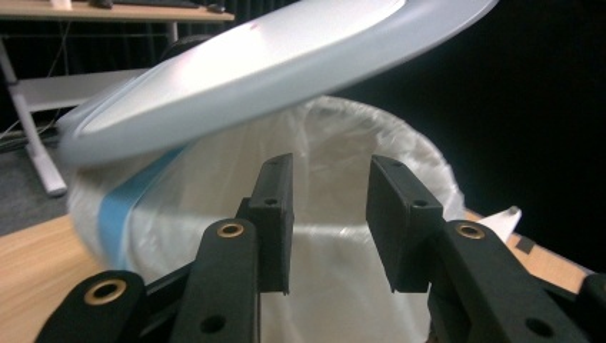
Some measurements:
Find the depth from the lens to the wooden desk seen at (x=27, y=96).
144.3 centimeters.
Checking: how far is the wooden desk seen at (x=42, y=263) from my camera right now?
37.3 centimeters.
